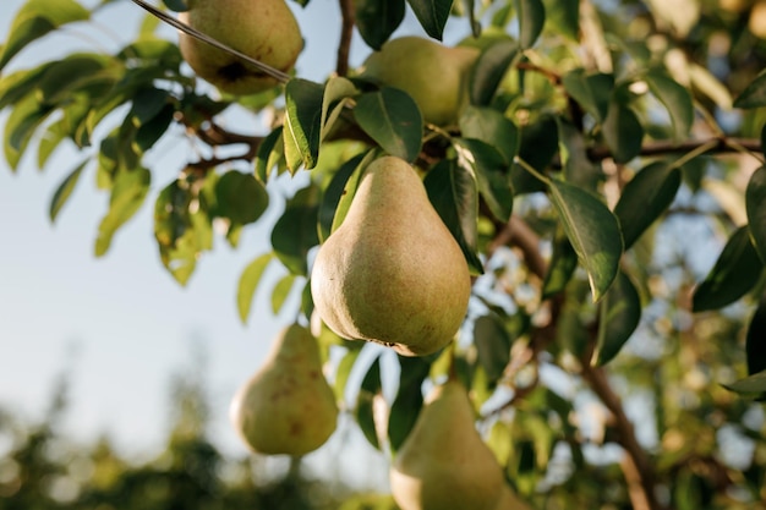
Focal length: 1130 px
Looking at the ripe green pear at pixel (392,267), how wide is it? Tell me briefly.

roughly 6.8 centimetres

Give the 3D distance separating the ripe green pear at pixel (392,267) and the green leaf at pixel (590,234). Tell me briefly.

Just about 12.4 centimetres.

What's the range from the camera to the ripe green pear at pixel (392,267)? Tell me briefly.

The camera is 49.2 centimetres from the ripe green pear at pixel (392,267).

